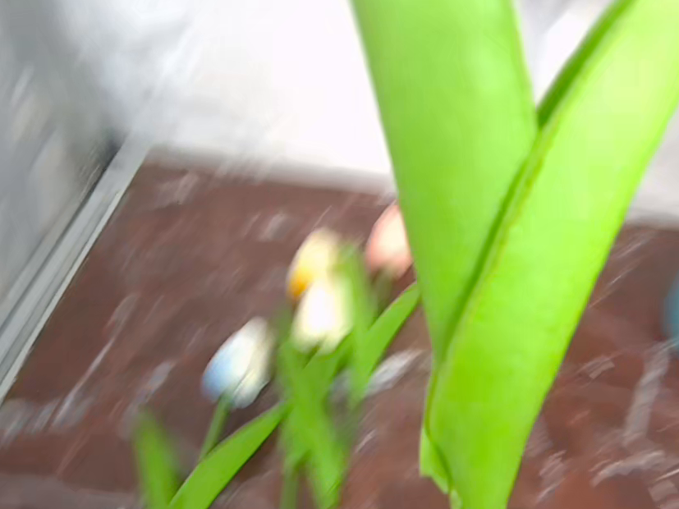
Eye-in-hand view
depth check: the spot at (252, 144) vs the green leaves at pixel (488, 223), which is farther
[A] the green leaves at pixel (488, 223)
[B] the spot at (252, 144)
[B] the spot at (252, 144)
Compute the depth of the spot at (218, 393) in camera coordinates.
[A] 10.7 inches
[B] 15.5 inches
[B] 15.5 inches
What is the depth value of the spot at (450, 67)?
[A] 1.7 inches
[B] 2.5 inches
[B] 2.5 inches
